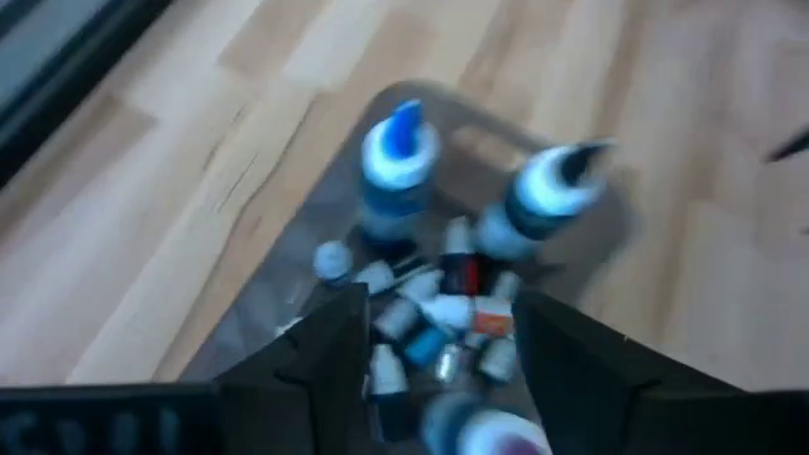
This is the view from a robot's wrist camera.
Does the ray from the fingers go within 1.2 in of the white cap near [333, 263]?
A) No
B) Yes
A
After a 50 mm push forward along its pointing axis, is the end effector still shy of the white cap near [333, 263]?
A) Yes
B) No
A
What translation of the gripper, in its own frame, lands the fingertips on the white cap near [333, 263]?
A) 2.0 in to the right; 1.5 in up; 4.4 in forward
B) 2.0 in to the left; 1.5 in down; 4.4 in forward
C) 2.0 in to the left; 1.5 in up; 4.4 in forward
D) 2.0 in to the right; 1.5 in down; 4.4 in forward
B
